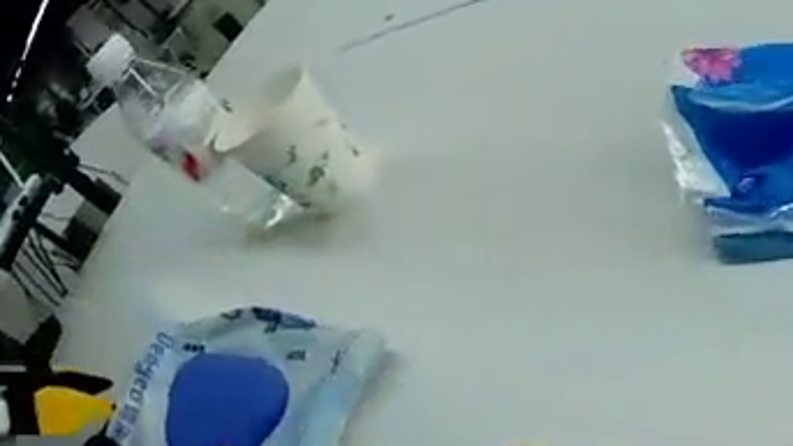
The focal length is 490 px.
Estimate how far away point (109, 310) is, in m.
0.497
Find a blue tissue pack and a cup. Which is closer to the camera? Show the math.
Blue tissue pack: pixel (264, 384), depth ≈ 23.9 cm
Cup: pixel (290, 137), depth ≈ 26.6 cm
Comparison: 23.9 < 26.6
Closer: blue tissue pack
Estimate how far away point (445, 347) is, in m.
0.202
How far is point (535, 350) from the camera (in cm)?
17.5
